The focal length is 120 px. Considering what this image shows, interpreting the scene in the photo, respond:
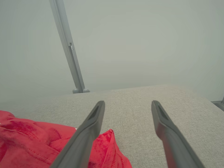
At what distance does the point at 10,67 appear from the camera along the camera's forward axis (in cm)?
70.5

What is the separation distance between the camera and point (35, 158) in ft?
0.46

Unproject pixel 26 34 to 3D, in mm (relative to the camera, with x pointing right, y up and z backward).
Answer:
(-423, 246, -630)

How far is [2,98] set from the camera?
2.600ft

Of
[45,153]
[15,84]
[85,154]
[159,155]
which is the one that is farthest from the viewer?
[15,84]

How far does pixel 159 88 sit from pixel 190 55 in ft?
1.36

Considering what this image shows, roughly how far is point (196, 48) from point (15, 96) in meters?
1.15

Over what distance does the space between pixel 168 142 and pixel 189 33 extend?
71.4 cm

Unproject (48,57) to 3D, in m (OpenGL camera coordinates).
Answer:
(-0.343, 0.142, -0.679)

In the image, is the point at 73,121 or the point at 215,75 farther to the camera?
the point at 215,75

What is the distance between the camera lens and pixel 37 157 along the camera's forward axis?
0.460 ft

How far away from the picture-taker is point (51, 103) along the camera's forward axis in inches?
14.91

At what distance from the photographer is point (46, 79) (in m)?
0.73

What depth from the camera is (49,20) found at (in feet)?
1.98

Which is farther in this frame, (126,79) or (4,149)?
(126,79)

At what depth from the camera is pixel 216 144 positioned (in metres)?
0.18

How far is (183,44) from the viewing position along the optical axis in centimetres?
61.2

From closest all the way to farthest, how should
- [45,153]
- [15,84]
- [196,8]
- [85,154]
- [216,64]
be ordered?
[85,154]
[45,153]
[196,8]
[216,64]
[15,84]

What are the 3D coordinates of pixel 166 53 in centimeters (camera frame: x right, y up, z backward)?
(30.6, 17.4, -63.6)

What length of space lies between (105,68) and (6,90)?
635 millimetres

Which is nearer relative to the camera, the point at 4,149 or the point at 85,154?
the point at 85,154

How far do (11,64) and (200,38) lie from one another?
1051 millimetres

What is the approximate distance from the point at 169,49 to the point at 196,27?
169 mm
